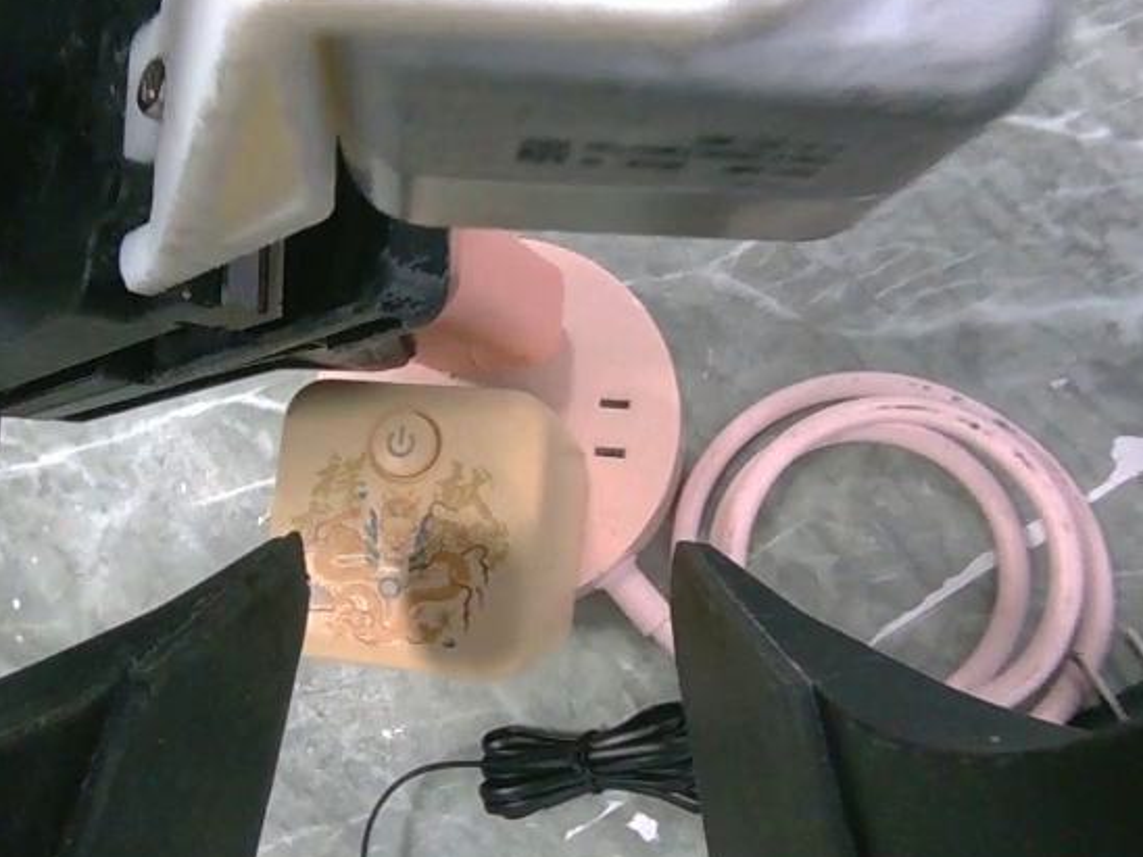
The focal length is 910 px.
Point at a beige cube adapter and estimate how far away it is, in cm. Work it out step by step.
Location: (432, 478)
Edges: (411, 668), (443, 386)
Size in pixels = √((443 − 411)² + (668 − 386)²) = 284 px
True size ≈ 5.5 cm
Depth = focal length × true size ÷ size in pixels = 910 × 5.5 ÷ 284 = 17.6 cm
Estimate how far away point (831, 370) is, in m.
0.253
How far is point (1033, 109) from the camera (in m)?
0.253
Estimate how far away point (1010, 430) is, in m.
0.241
